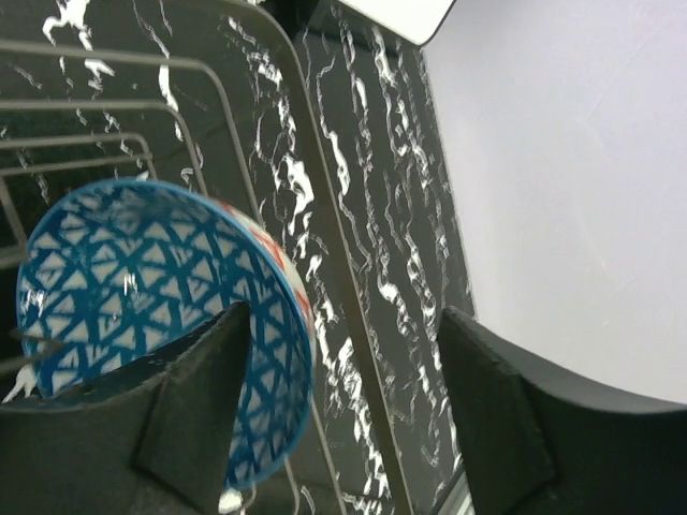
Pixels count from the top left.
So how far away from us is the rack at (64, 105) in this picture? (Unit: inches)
8.0 in
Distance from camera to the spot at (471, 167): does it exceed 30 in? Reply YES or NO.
NO
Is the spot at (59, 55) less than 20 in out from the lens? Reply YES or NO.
YES
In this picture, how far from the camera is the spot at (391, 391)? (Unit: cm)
39.2 cm
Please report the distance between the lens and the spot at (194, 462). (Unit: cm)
9.8 cm
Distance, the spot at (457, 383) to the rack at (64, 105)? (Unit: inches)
8.6 in
